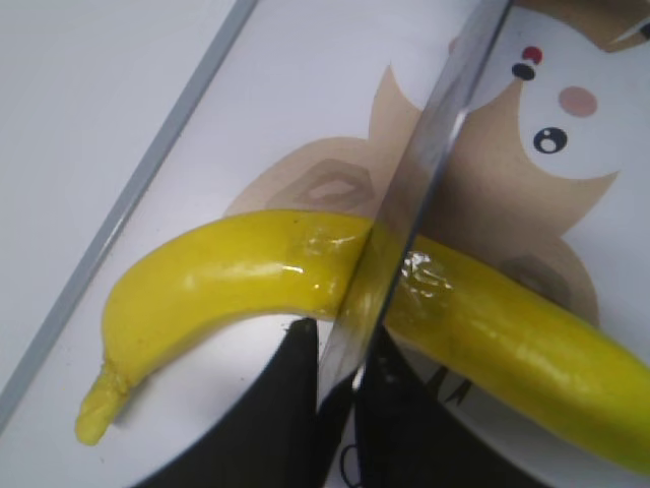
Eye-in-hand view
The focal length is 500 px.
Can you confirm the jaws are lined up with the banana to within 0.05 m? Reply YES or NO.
YES
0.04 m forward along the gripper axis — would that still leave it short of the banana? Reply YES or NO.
NO
